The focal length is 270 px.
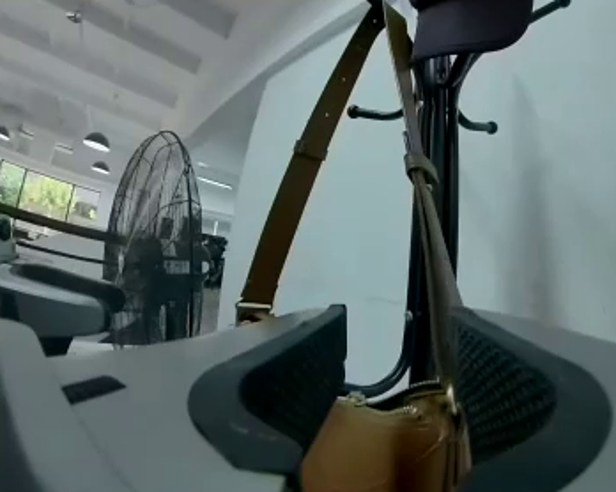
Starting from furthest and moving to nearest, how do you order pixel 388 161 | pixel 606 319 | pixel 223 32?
pixel 223 32 > pixel 388 161 > pixel 606 319

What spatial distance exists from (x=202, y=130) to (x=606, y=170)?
3.013 m

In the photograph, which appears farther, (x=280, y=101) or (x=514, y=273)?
(x=280, y=101)

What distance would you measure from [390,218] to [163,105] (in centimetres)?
538.3

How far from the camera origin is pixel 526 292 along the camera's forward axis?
0.386m

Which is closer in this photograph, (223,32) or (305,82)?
(305,82)

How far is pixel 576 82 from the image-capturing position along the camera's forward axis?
0.932 feet

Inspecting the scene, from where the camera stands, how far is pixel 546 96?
340 mm

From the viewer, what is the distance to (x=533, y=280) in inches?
14.83

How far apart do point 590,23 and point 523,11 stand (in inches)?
19.95

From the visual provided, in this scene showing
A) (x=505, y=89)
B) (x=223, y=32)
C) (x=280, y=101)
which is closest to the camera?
(x=505, y=89)

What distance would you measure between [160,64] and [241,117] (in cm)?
266.2

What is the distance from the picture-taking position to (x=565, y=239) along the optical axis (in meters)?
0.330

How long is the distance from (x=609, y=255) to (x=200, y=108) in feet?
10.640

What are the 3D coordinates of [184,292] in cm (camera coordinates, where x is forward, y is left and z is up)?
(88.4, 39.0, -15.6)

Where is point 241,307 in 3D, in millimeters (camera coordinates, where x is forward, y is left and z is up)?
(297, 70, -64)

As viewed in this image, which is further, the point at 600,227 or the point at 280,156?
the point at 280,156

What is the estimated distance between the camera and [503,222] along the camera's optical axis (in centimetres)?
42.6

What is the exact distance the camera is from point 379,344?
63.8 cm

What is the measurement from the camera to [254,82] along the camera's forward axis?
1583 mm

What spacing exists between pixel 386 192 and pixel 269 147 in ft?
2.648

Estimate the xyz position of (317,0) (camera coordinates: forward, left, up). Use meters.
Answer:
(1.129, 0.040, 1.351)

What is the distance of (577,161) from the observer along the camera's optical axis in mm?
304
